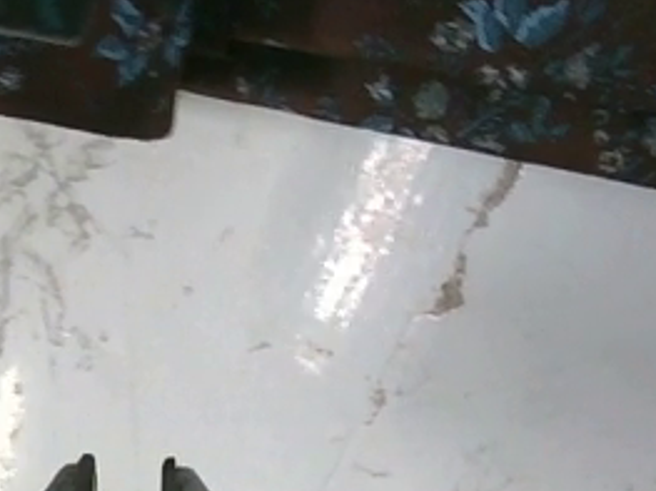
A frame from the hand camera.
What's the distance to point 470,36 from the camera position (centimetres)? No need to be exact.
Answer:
17 centimeters
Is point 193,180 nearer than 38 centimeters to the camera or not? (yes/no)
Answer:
Yes
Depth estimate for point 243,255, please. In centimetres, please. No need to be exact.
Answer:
21 centimeters
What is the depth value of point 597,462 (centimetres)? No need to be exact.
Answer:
19 centimeters
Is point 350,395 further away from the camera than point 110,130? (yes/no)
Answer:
Yes
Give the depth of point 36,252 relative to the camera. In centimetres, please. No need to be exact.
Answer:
23 centimeters
